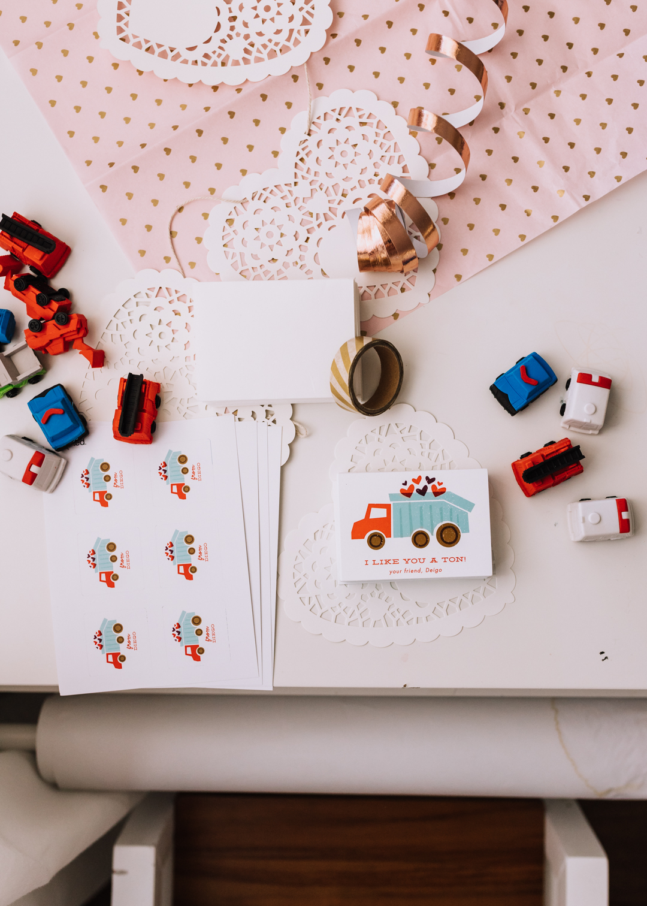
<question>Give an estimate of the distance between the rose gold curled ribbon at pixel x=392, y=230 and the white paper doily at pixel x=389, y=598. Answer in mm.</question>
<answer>244</answer>
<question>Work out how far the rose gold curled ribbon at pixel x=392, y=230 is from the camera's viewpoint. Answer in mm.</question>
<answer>465</answer>
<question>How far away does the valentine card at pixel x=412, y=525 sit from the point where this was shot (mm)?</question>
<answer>478</answer>
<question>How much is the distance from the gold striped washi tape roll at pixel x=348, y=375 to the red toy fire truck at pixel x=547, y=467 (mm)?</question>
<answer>145</answer>
